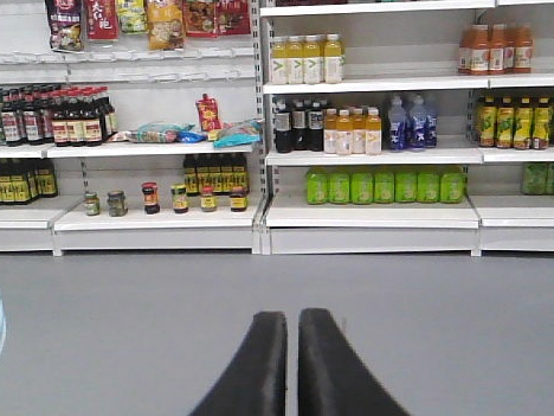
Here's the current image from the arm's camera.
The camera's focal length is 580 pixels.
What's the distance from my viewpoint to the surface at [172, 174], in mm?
Around 2772 mm.
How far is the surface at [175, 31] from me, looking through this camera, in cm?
Roughly 258.2 cm.
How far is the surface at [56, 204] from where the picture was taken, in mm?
Around 2779 mm.
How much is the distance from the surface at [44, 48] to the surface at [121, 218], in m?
Roughly 0.875 m.
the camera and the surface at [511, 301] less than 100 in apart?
Yes
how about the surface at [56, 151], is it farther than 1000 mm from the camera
Yes
